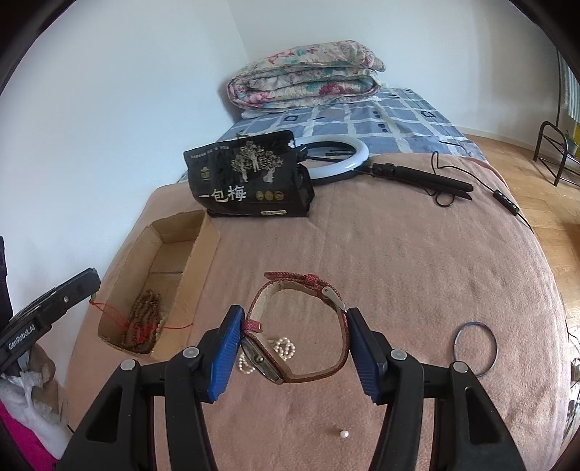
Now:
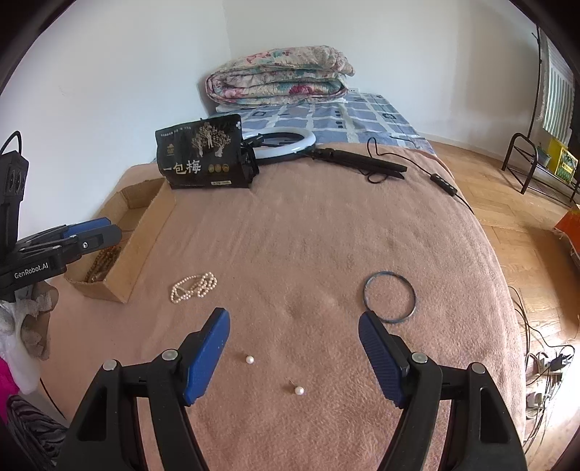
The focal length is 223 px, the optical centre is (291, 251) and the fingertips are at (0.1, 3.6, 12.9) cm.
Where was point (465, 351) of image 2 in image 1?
[530, 392]
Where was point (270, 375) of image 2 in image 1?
[365, 446]
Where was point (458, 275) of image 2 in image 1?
[530, 314]
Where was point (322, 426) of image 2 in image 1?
out of view
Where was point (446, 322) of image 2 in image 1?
[519, 367]
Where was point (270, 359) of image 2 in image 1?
[364, 431]
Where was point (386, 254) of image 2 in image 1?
[471, 301]
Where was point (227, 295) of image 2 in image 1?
[310, 365]
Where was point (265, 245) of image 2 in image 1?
[345, 299]
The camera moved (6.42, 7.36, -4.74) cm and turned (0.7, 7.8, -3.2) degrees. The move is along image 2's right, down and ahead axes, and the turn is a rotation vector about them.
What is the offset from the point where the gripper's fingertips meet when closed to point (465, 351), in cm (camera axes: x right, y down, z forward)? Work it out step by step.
Match in image 1: (530, 392)
Lens distortion: too large to triangulate
Depth ~ 18.4 cm
Right of the camera ~ 20.7 cm
Down from the camera ~ 11.9 cm
From the fingertips = (right, down, depth) - fingertips = (20.7, 11.9, 18.4) - (0.1, 3.6, 12.9) = (20.6, 8.3, 5.5) cm
Between the fingers? no
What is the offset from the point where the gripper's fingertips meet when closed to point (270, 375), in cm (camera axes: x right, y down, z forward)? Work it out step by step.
Match in image 1: (365, 446)
Lens distortion: too large to triangulate
Depth ~ 20.4 cm
Right of the camera ~ -2.2 cm
Down from the camera ~ 12.8 cm
From the fingertips = (right, down, depth) - fingertips = (-2.2, 12.8, 20.4) - (0.1, 3.6, 12.9) = (-2.3, 9.2, 7.5) cm
Between the fingers? no
